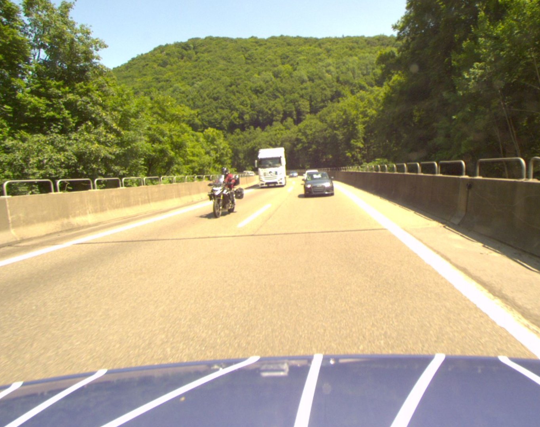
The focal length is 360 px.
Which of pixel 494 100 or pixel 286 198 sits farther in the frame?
pixel 494 100

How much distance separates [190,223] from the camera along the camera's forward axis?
1323 cm

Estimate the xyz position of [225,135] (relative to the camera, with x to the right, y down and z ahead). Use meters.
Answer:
(-6.24, -11.79, 54.48)

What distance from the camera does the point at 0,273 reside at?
7.72 meters

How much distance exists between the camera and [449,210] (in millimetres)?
8933

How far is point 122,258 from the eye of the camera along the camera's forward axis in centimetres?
819

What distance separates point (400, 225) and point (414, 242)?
7.65 feet

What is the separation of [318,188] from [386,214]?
7.00 meters

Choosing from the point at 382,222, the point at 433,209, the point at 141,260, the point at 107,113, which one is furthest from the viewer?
the point at 107,113

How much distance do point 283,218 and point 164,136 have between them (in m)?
23.7

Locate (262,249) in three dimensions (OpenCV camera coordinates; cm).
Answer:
(-9, 75, 788)

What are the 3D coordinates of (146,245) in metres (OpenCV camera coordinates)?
(-2.86, 0.73, 9.33)

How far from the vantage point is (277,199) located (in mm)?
20818

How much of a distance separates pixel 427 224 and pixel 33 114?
84.6 ft

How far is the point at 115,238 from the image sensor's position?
11.0 meters

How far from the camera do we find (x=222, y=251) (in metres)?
7.98

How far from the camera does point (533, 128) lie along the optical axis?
32253 millimetres

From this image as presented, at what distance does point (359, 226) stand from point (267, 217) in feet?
12.6

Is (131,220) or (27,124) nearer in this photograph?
(131,220)

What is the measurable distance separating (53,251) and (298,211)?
317 inches

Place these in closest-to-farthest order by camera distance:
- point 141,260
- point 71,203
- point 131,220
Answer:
point 141,260, point 71,203, point 131,220

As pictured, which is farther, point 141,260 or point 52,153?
point 52,153

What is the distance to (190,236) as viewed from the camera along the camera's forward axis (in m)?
10.5
